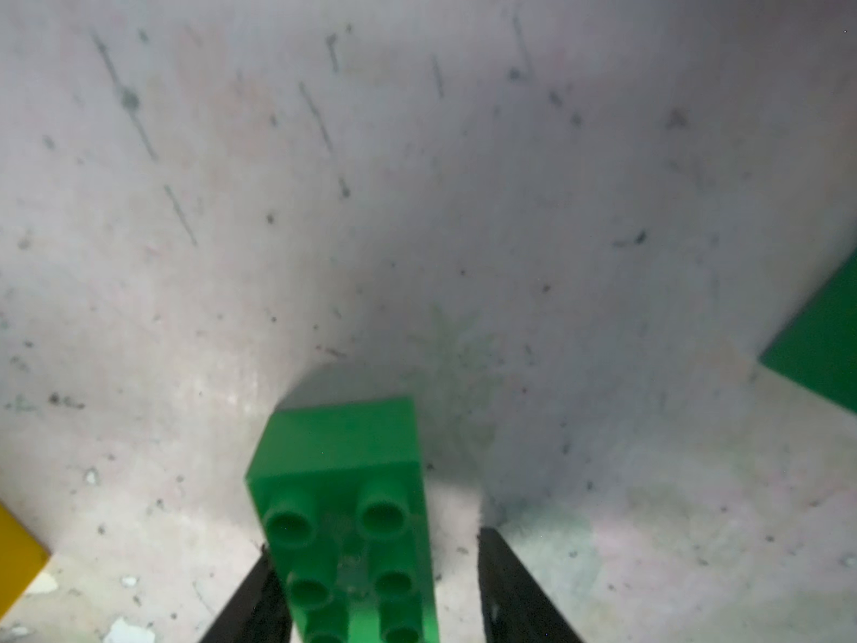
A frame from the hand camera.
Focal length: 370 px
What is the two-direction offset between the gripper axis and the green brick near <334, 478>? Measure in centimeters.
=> left: 0.8cm / up: 3.7cm
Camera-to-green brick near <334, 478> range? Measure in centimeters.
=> 6.6cm
